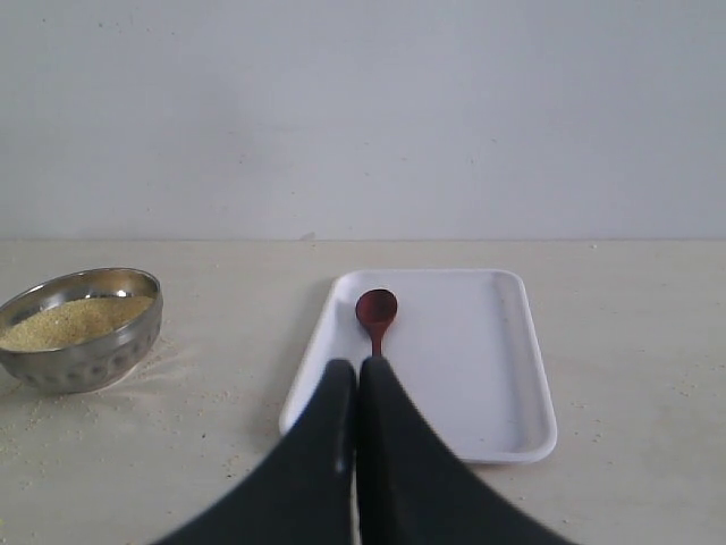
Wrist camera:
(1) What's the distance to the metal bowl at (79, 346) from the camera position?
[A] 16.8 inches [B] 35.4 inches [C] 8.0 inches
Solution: A
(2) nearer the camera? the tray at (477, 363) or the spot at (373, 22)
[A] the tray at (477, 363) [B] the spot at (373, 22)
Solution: A
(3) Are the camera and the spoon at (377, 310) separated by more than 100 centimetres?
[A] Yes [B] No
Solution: B
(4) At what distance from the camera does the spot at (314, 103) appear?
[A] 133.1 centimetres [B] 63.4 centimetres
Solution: B
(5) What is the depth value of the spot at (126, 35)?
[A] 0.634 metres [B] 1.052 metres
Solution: A
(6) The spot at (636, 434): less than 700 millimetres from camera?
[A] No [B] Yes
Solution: B
